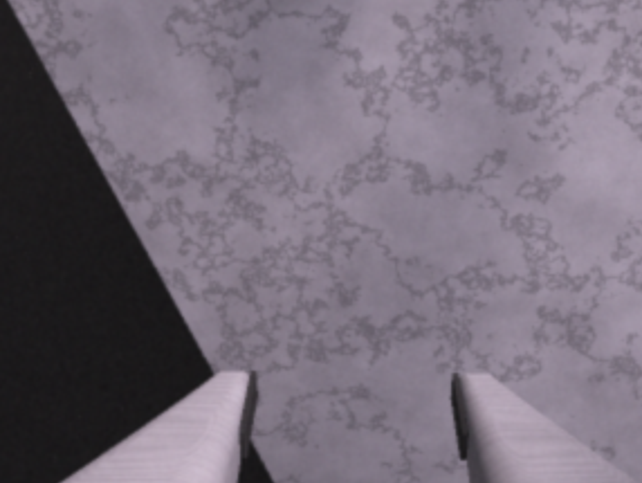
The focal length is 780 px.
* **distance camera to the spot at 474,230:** 0.544m
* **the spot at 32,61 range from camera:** 1.253m
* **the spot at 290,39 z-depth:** 0.481m
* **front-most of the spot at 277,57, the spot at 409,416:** the spot at 277,57
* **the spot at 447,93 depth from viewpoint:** 0.493m
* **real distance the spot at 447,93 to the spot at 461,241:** 0.112m
